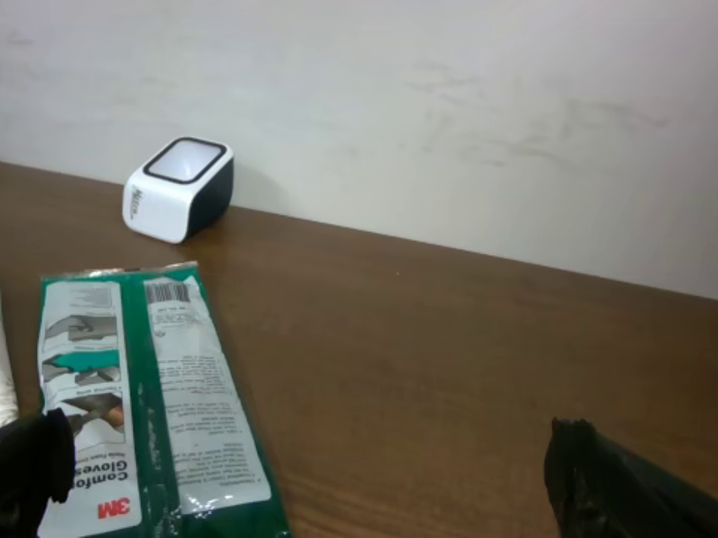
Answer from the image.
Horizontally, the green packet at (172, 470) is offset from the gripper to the left.
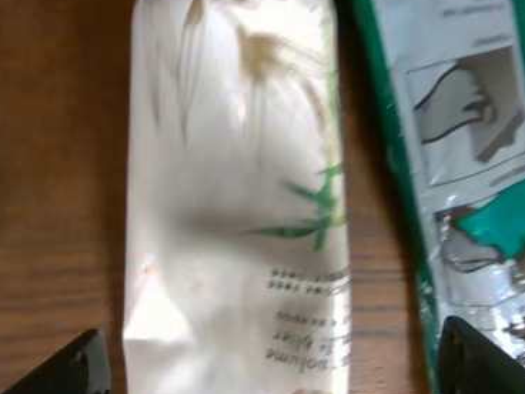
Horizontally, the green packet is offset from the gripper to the right.
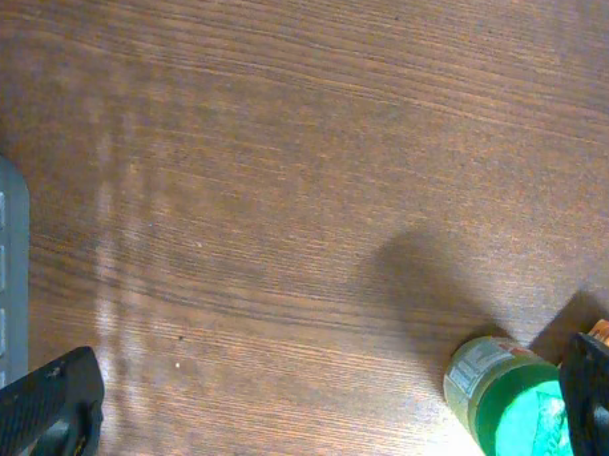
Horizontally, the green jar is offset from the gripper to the right.
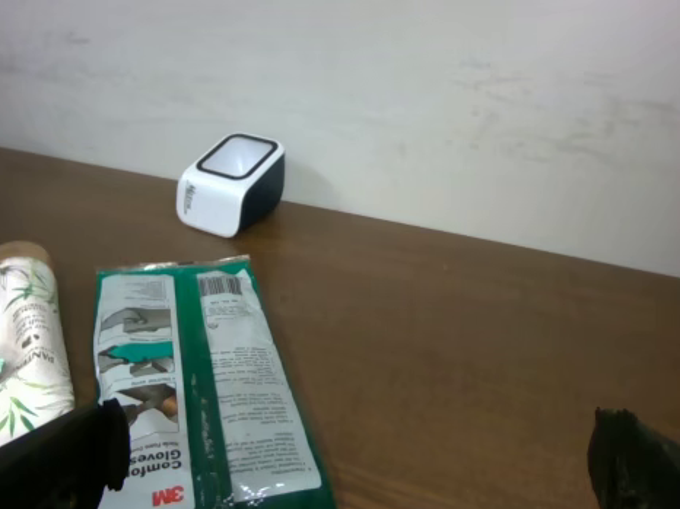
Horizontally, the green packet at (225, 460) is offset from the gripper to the left.
